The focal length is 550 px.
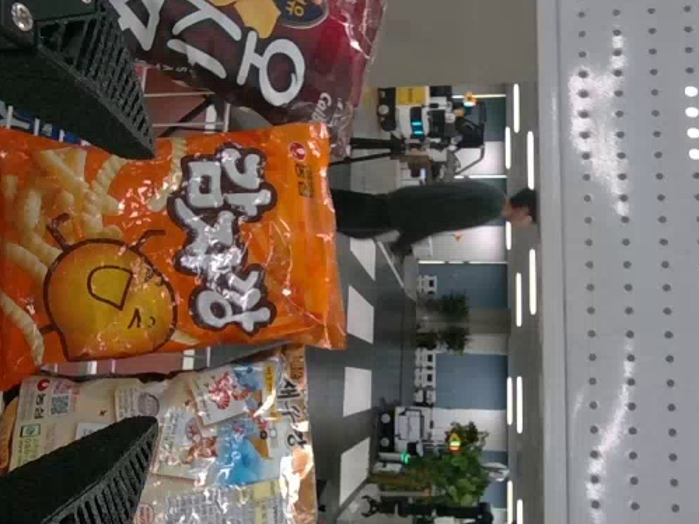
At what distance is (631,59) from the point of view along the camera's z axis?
0.394 m

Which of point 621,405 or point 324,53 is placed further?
point 324,53

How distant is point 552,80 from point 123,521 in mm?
393

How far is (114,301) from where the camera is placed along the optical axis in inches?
13.47

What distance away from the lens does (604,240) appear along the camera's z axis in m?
0.372

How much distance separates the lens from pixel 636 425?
34.4cm

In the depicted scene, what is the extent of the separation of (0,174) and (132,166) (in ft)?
0.234

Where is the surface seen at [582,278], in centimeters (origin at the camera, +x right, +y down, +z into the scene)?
(15.9, 1.1, 37.1)

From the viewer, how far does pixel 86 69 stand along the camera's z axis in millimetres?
125

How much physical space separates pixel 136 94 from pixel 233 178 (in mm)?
225

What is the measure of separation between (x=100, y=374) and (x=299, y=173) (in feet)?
0.625

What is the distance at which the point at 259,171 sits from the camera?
0.377m

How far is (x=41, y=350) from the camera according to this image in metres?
0.341

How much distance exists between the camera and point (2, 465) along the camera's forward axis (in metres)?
0.335

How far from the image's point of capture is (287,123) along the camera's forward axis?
1.341 ft

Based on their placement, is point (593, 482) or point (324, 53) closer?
point (593, 482)

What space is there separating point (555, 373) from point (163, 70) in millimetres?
345

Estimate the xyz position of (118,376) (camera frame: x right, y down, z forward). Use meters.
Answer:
(-0.154, 0.076, 0.370)

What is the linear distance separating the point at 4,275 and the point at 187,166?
0.125 m

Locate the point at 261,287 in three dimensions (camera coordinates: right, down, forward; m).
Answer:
(-0.059, 0.018, 0.373)
